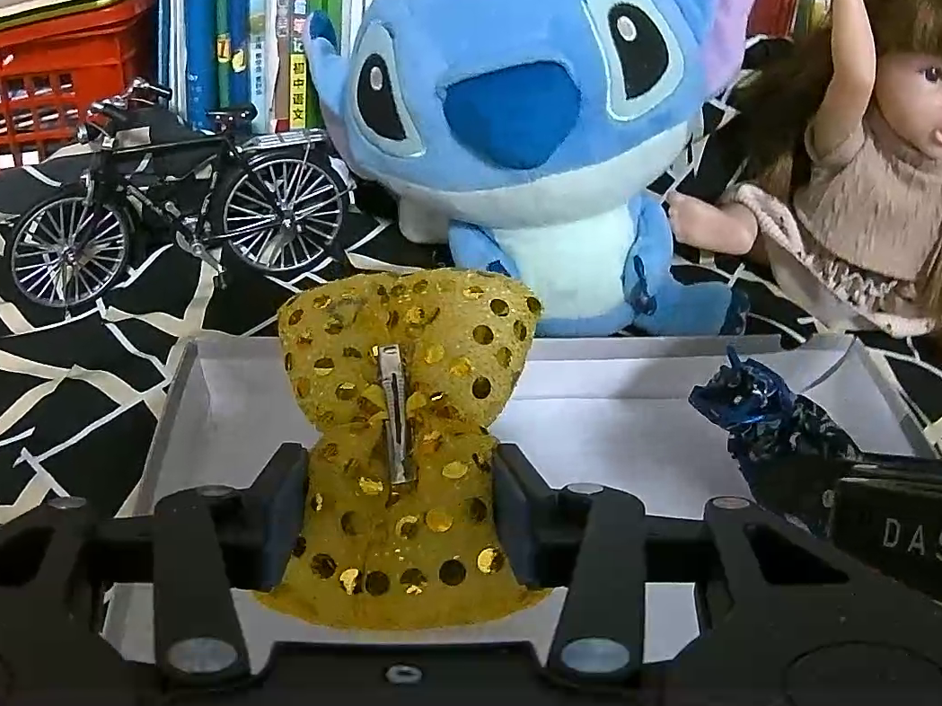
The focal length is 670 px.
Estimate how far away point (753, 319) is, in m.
0.333
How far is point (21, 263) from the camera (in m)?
0.288
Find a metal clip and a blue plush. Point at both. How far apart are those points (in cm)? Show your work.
Metal clip: at (394, 417), depth ≈ 14.9 cm
Blue plush: at (542, 111), depth ≈ 22.0 cm
Difference in the image plane ≈ 10.3 cm
Depth difference = 22.0 - 14.9 = 7.1 cm
Total distance = sqrt(difference in the image plane^2 + depth difference^2) = sqrt(10.3^2 + 7.1^2) = 12.5 cm
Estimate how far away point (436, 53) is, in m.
0.223
